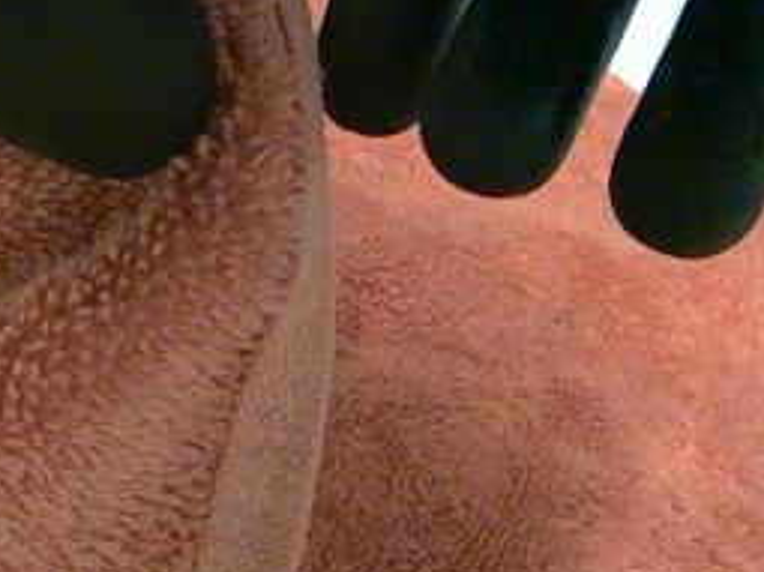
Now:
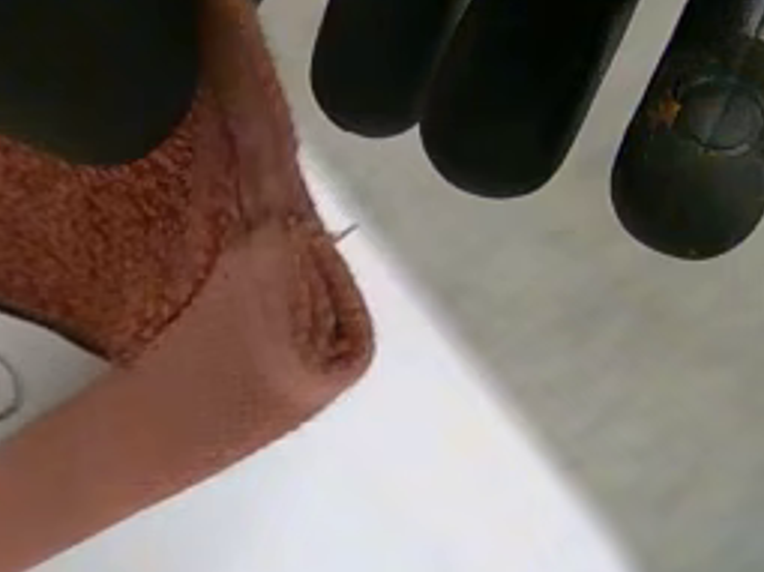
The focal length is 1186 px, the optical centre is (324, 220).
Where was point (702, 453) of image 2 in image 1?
out of view
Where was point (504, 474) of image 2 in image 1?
out of view
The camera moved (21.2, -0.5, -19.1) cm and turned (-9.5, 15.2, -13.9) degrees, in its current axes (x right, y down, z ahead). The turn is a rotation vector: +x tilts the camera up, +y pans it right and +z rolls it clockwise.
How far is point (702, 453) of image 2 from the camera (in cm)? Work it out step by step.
In image 1: out of view, so can't triangulate
Depth ≈ 77.2 cm
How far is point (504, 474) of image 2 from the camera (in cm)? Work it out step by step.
In image 1: out of view, so can't triangulate
Depth ≈ 76.2 cm
